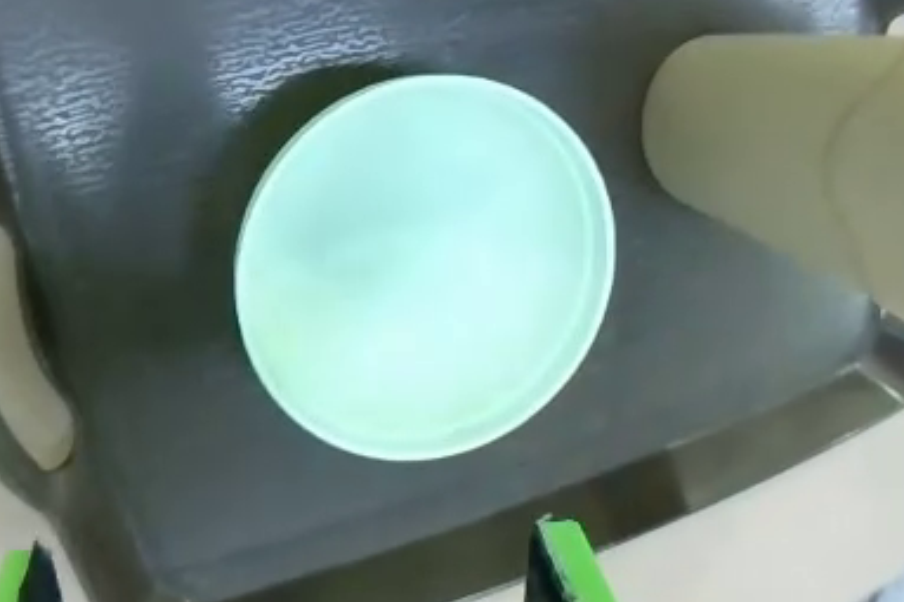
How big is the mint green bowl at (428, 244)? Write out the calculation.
Physical span ≈ 11.2 cm
Opposite edges: (423, 76), (423, 459)
Apparent span = 459 - 76 = 383 px
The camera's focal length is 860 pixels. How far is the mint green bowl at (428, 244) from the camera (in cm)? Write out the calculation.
Distance from the camera = focal length * physical span / apparent span = 860 * 11.2 / 383 = 25.1 cm
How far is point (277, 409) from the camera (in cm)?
29.9
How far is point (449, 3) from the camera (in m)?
0.269
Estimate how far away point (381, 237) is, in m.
0.245
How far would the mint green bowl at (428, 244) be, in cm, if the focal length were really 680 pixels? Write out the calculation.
Distance from the camera = focal length * physical span / apparent span = 680 * 11.2 / 383 = 19.9 cm
